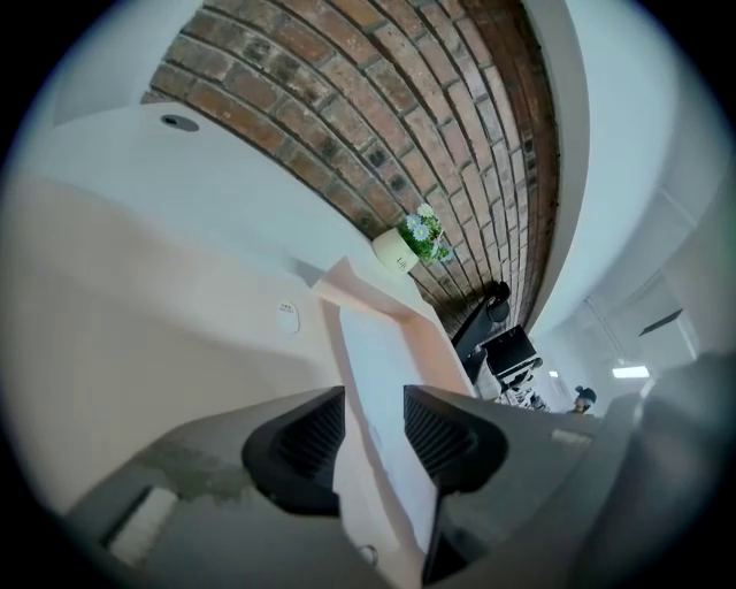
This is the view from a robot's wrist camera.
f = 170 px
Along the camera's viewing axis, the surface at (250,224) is 0.147 metres out.
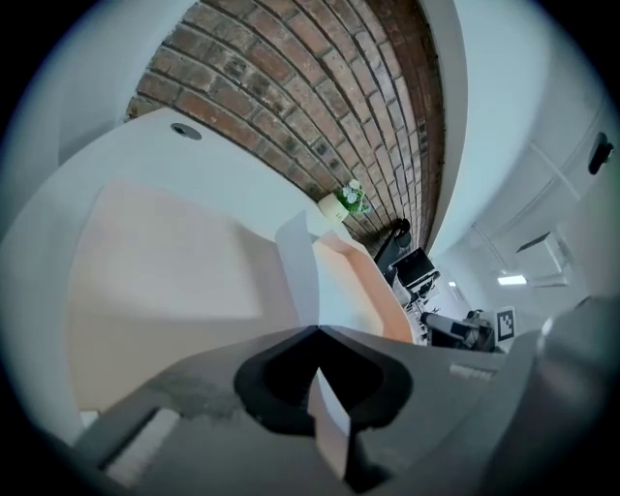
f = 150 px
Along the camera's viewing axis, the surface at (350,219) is 0.773 metres out.
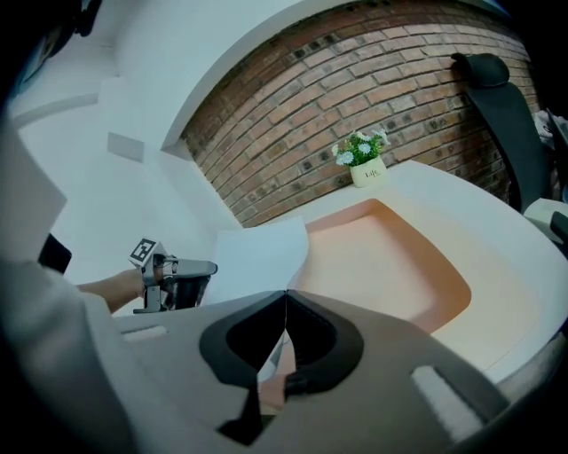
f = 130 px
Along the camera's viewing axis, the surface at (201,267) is 0.230 metres out.
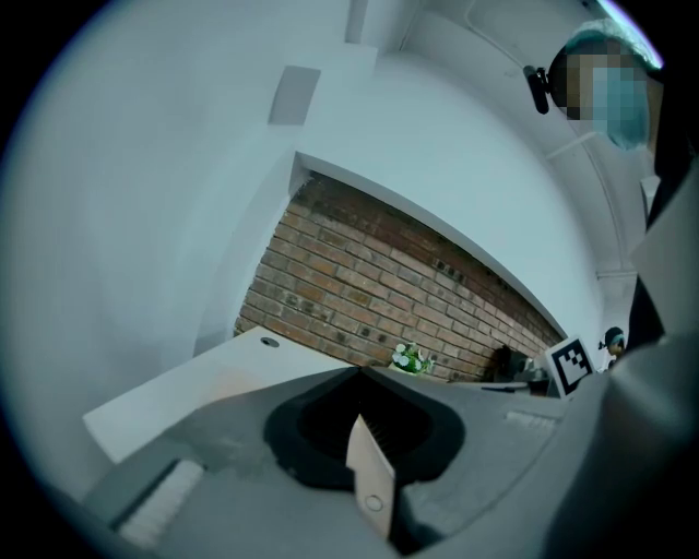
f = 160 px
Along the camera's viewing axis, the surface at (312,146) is 0.482 metres out.
